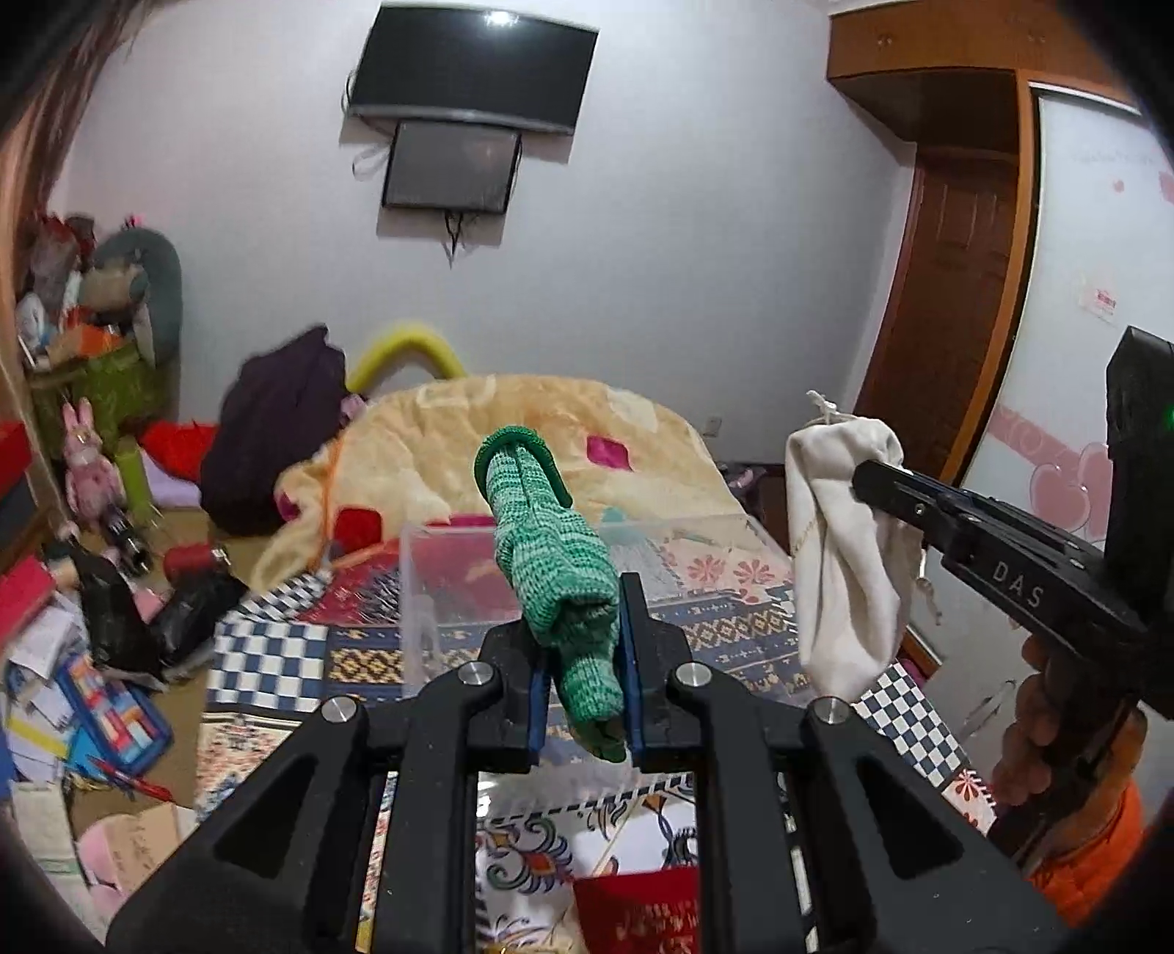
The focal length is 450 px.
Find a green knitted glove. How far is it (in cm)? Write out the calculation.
Position in the image: (547, 547)
Opposite edges: (522, 612), (616, 570)
Apparent span = √((616 − 522)² + (612 − 570)²) = 103 px
True span ≈ 2.0 cm
Distance = focal length × true span ÷ apparent span = 450 × 2.0 ÷ 103 = 8.7 cm
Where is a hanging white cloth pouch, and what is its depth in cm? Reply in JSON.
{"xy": [844, 558], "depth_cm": 17.0}
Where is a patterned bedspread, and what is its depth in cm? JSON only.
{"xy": [272, 661], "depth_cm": 22.0}
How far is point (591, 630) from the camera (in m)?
0.08
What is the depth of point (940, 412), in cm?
159.1
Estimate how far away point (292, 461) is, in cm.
61.7
